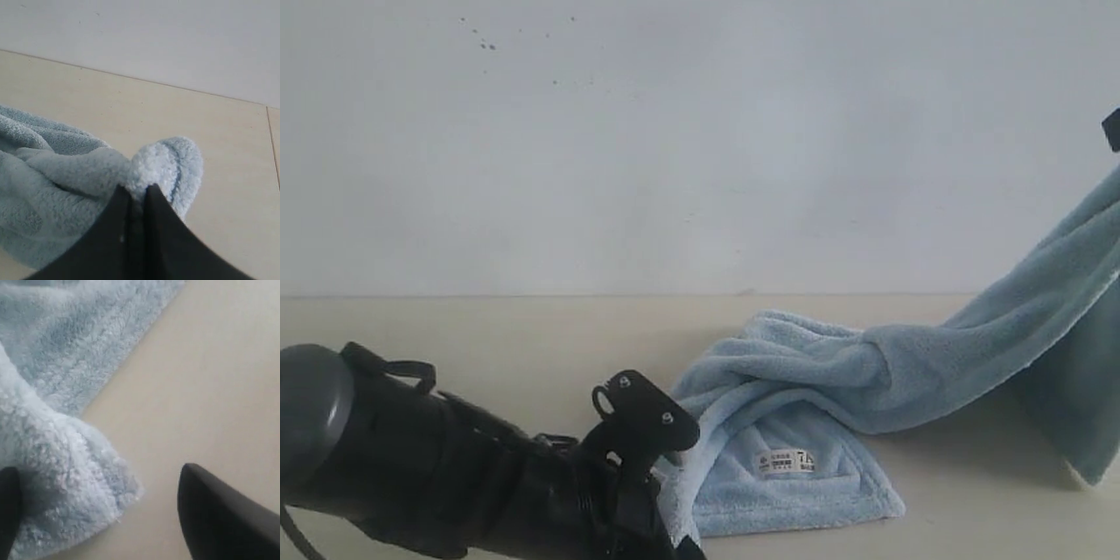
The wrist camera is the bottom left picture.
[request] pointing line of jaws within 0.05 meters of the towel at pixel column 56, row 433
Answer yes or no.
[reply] Yes
